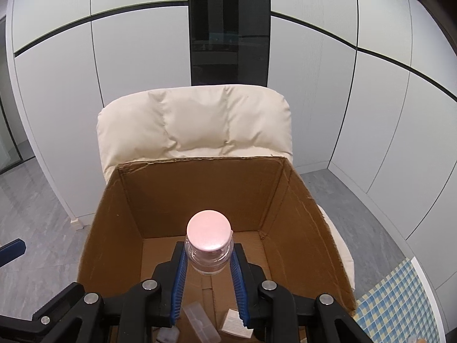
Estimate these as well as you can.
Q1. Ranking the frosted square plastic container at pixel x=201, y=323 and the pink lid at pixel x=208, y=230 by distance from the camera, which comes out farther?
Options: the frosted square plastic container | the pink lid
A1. the frosted square plastic container

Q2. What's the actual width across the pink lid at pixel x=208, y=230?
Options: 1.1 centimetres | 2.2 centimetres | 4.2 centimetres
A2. 2.2 centimetres

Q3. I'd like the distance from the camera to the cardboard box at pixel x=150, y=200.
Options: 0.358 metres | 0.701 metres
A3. 0.358 metres

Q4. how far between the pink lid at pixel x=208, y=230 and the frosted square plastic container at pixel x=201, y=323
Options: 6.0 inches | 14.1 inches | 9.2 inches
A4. 9.2 inches

